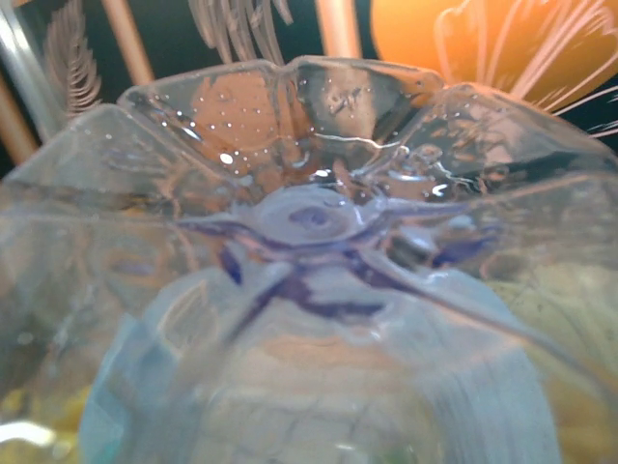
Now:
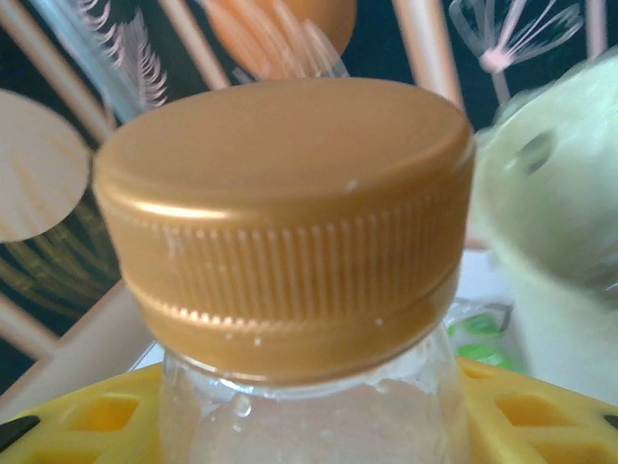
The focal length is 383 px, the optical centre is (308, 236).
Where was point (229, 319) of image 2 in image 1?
out of view
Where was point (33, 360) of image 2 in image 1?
out of view
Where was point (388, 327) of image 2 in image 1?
out of view
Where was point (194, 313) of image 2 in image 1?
out of view
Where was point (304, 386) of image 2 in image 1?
out of view
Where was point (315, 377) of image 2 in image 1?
out of view
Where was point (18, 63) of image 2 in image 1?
out of view
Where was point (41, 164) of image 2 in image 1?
out of view
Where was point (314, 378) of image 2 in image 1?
out of view
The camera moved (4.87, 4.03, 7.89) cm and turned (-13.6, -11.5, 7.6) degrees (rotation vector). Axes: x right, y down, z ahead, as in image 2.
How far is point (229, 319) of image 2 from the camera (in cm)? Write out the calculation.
Same point in image 1: out of view, so can't triangulate
Depth: about 5.8 cm
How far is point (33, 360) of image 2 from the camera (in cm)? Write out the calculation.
Same point in image 1: out of view, so can't triangulate
Depth: about 67.5 cm
